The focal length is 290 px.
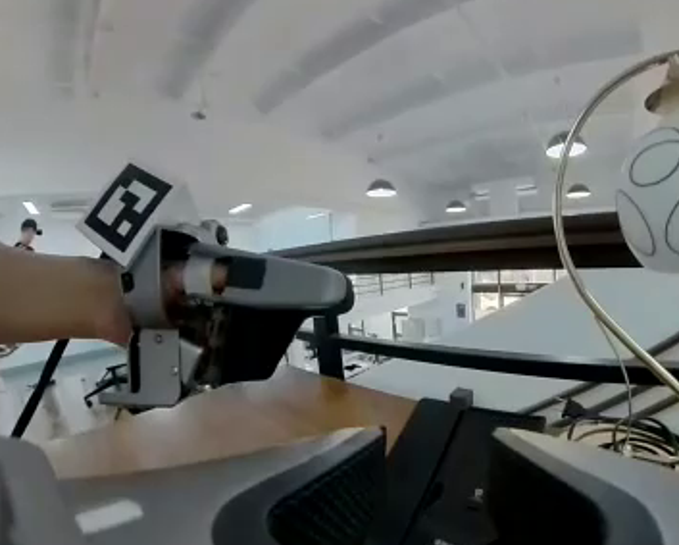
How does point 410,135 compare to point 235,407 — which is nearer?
point 235,407

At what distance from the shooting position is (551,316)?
1.49 metres

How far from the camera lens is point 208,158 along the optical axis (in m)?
5.33

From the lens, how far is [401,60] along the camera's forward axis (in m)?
3.64

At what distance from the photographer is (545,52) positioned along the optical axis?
2724mm

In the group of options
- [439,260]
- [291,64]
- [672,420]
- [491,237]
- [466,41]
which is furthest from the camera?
[291,64]

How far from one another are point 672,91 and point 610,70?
5.00m

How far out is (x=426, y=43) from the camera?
3.23 meters

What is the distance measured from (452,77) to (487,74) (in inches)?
20.67

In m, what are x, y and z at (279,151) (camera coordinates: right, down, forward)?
(-1.269, -2.404, 5.896)

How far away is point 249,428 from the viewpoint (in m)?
0.46

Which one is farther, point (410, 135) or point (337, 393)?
point (410, 135)

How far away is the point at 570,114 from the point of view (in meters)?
3.58

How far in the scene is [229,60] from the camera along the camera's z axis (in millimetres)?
3748

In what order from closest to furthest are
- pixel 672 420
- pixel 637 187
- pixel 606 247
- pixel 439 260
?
pixel 637 187 < pixel 606 247 < pixel 439 260 < pixel 672 420

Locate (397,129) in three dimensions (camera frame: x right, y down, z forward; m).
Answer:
(0.973, -2.742, 5.252)

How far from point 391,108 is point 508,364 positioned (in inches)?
208.92

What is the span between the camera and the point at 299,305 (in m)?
0.19

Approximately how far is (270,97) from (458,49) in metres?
3.11

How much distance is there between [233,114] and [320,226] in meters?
2.90

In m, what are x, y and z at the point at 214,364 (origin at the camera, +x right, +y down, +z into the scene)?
(-0.093, 0.065, 0.213)

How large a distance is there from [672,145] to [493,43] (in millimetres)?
4386

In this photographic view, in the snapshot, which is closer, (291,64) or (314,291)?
(314,291)
